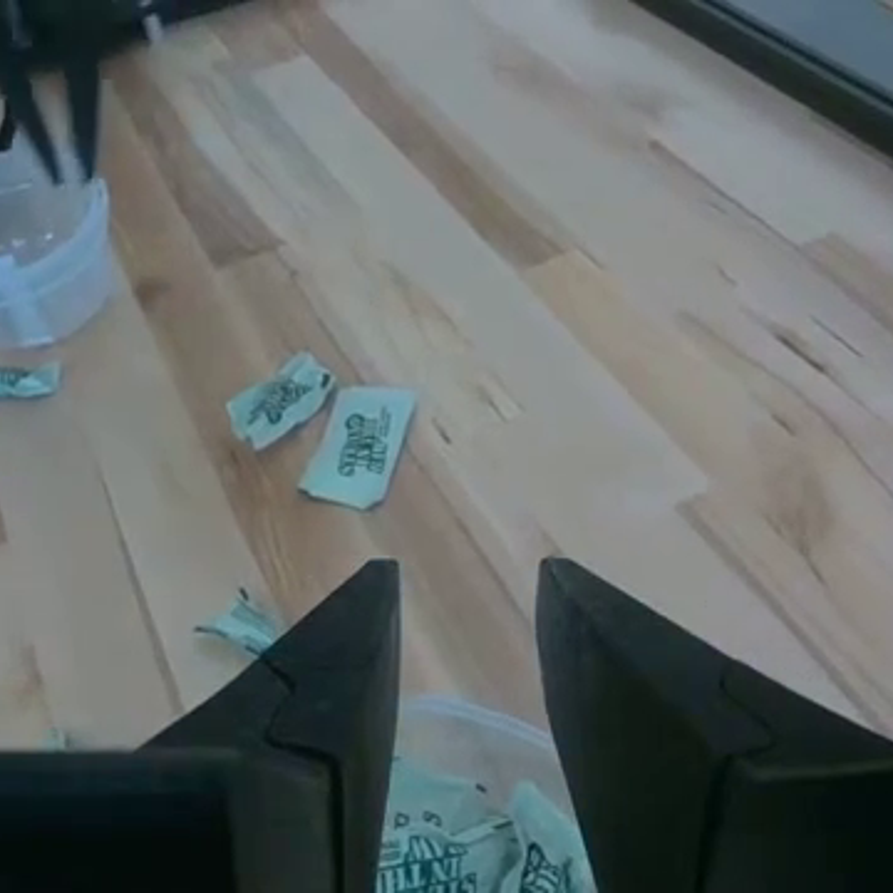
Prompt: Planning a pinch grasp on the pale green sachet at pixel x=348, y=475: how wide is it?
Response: For the pale green sachet at pixel x=348, y=475, the width is 0.034 m.

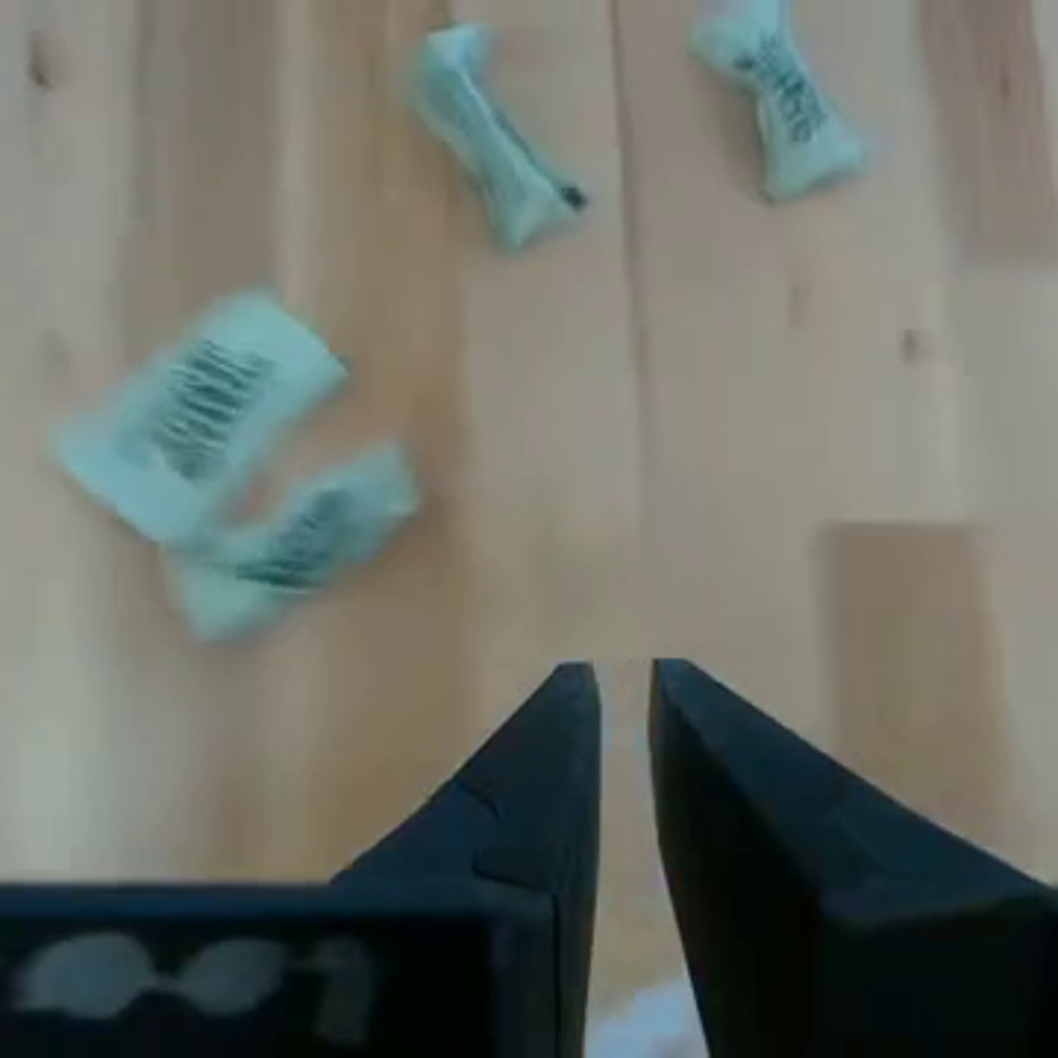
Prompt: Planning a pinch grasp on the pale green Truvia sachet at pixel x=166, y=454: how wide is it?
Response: For the pale green Truvia sachet at pixel x=166, y=454, the width is 0.035 m.

